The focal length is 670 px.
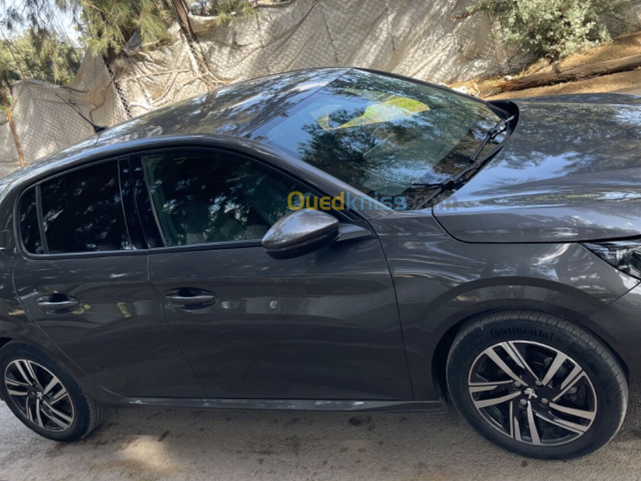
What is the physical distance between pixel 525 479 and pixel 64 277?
8.10 feet

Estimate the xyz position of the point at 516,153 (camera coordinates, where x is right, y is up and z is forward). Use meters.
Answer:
(0.93, 0.41, 3.12)

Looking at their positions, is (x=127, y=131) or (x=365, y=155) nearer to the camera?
(x=365, y=155)

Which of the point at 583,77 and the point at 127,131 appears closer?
the point at 127,131

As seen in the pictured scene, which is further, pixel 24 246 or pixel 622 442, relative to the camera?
pixel 24 246

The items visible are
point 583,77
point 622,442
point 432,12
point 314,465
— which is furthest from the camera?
point 432,12

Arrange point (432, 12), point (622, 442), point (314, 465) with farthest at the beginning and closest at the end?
1. point (432, 12)
2. point (314, 465)
3. point (622, 442)

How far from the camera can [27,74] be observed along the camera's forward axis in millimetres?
22623

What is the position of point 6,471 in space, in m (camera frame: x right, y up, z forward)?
(-1.82, -1.34, 4.17)

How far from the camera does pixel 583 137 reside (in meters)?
3.14

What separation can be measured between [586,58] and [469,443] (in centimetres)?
940

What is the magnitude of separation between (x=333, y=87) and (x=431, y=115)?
0.59 metres

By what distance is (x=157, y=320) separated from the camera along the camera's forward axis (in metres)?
3.33

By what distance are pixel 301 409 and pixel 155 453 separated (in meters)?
1.16

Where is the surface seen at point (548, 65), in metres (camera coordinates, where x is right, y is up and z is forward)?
(3.88, 2.98, 11.08)

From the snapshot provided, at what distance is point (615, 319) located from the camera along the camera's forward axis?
2.36 m

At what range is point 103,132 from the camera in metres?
4.24

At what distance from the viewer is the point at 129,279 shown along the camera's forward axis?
3.37 metres

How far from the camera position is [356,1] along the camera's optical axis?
12.8 m

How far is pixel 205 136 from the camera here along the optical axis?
326 centimetres

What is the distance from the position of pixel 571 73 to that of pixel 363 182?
8.23 m

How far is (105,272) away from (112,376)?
0.61 meters

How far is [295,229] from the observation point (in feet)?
8.88
